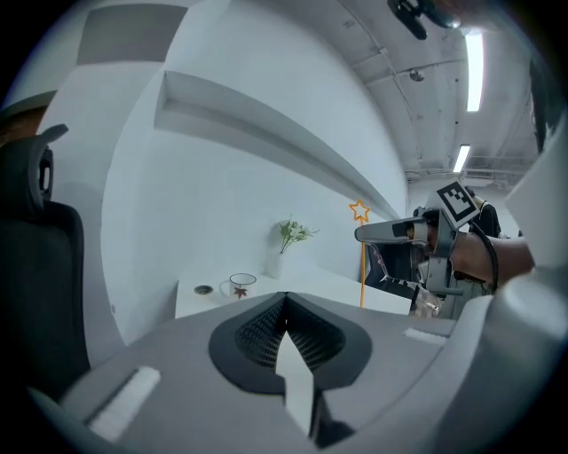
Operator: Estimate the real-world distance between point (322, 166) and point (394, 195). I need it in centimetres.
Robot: 184.3 centimetres.
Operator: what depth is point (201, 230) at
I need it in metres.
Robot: 0.470 metres.
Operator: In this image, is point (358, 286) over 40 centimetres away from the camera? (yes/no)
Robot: Yes.
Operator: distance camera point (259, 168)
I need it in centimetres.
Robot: 59.6 centimetres.
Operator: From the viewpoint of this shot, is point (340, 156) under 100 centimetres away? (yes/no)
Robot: Yes.
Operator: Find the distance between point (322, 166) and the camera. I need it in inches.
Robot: 34.1 inches.
